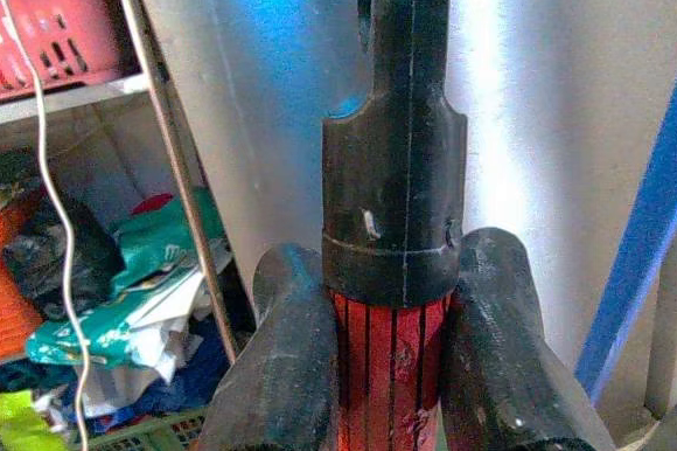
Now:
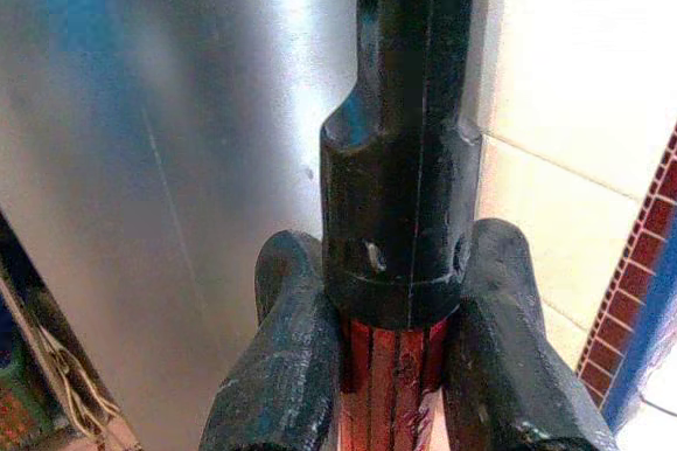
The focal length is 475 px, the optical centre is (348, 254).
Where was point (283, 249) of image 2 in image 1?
on the gripper
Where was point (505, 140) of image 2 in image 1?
out of view
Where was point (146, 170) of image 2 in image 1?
hidden
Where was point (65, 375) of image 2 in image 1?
hidden
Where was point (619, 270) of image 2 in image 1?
out of view
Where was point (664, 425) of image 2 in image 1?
out of view
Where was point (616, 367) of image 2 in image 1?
out of view
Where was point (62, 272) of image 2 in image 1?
hidden
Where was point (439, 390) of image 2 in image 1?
on the gripper
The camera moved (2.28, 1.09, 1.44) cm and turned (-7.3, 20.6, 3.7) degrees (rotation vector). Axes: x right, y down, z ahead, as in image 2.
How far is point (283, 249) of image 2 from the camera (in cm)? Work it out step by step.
Match in image 1: it moves with the camera, so can't triangulate
Estimated depth ≈ 10.0 cm
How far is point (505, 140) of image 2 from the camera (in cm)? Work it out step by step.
Match in image 1: out of view, so can't triangulate
Estimated depth ≈ 74.9 cm
